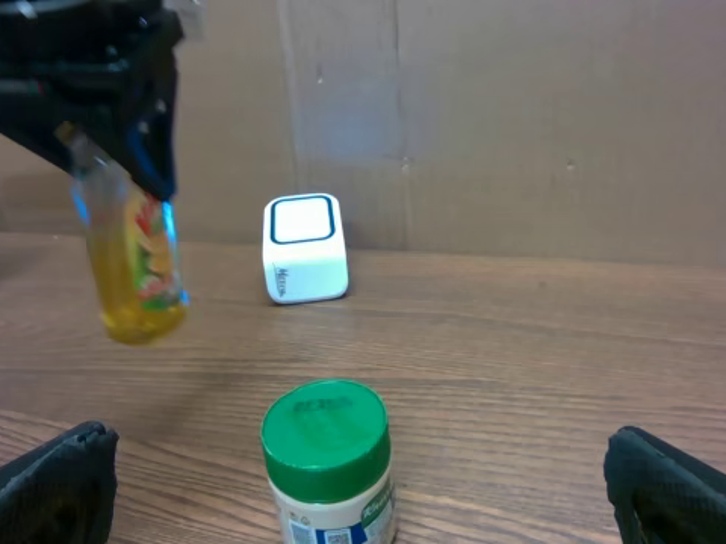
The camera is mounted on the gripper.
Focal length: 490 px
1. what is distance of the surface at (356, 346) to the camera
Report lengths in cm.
46.2 centimetres or so.
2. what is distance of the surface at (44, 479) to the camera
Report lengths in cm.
7.6 centimetres or so.
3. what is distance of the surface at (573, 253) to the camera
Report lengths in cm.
59.1 centimetres or so.
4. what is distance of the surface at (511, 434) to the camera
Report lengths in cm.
34.4 centimetres or so.
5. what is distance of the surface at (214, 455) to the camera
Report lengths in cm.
35.1 centimetres or so.
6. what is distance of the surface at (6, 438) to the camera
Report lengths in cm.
38.5 centimetres or so.
